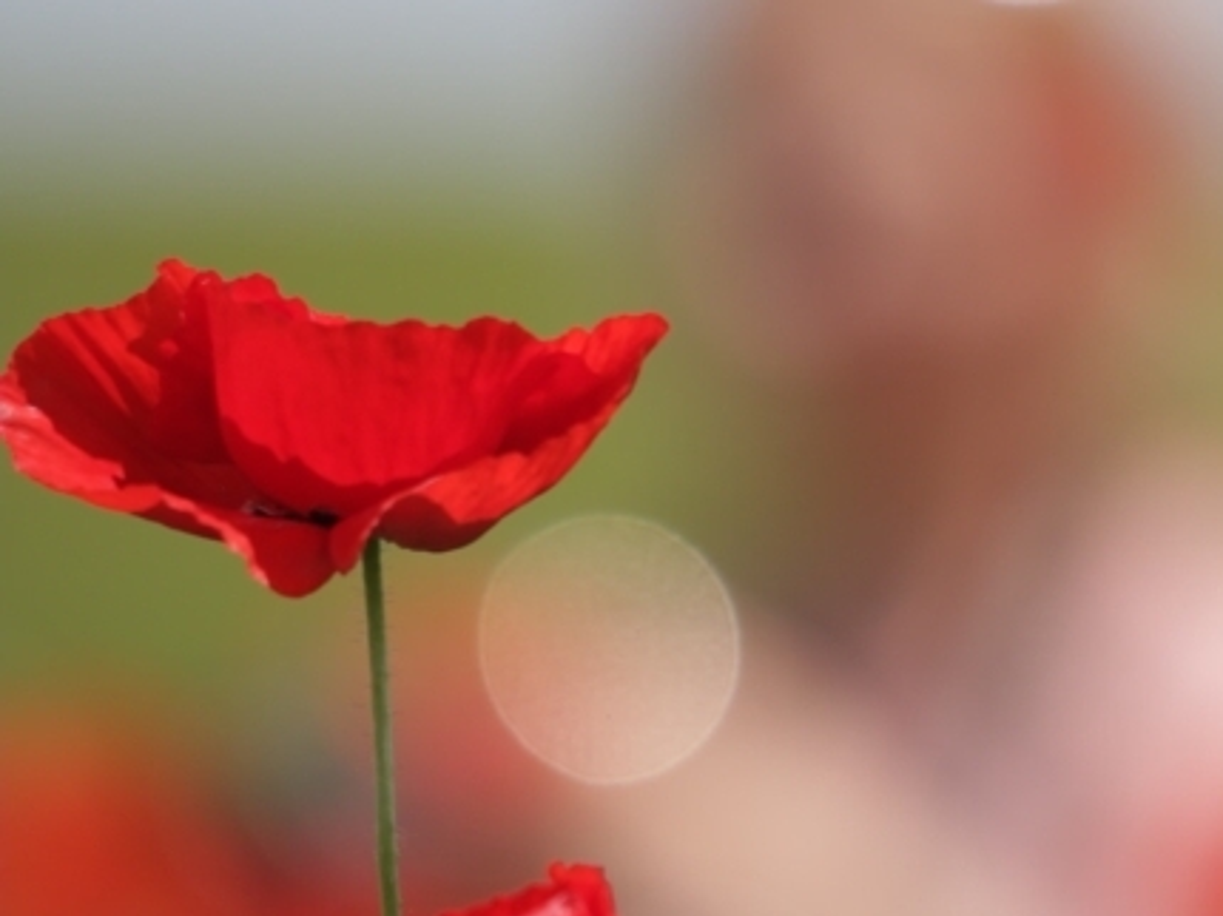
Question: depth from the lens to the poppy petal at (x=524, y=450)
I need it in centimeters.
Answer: Approximately 43.1 centimetres.

